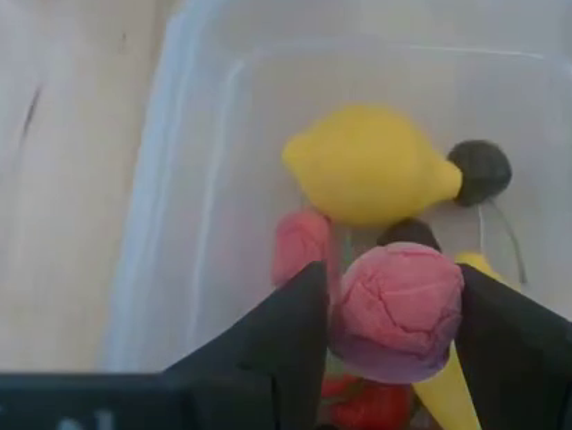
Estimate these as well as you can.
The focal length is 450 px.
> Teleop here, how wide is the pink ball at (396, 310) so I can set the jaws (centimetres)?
2.5 centimetres
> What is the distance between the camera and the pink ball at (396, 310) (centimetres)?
9.1 centimetres
